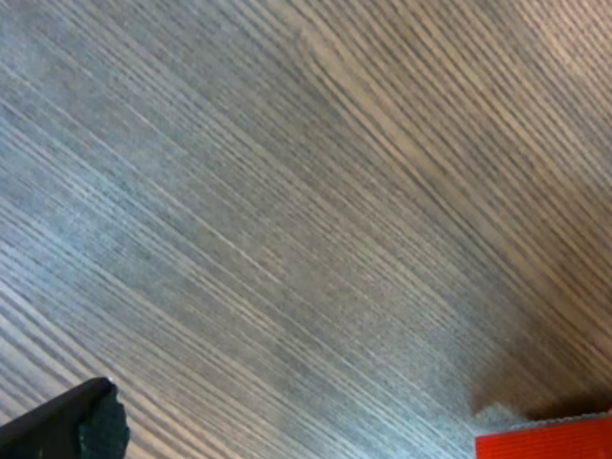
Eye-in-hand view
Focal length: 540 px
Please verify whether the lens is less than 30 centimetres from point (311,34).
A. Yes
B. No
A
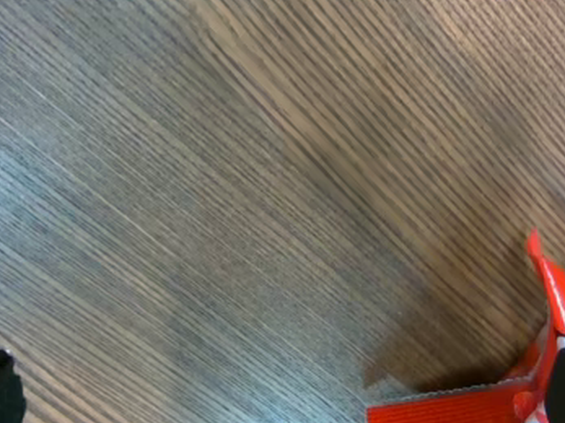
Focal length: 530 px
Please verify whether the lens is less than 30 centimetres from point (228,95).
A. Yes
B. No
A
